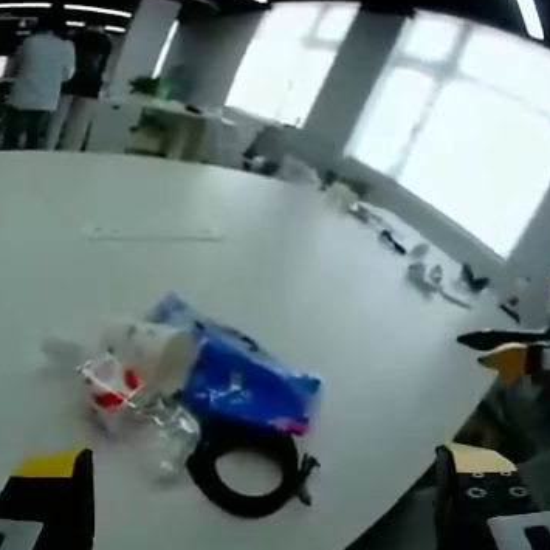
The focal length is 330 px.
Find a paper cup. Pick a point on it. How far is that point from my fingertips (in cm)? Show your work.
Where the fingertips would meet: pixel (248, 440), depth ≈ 12.4 cm
Paper cup: pixel (161, 352), depth ≈ 29.1 cm
Ahead = object depth - fingertip depth = 29.1 - 12.4 = 16.7 cm
Right of the fingertips ≈ -8.2 cm
Down from the fingertips ≈ -1.5 cm
Straight-line distance = √(ahead² + right² + down²) = √(16.7² + (-8.2)² + (-1.5)²) = 18.7 cm
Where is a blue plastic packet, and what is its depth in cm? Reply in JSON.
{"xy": [237, 380], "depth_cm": 33.3}
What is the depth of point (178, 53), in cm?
434.8
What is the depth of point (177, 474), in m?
0.267
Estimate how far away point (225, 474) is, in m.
0.285
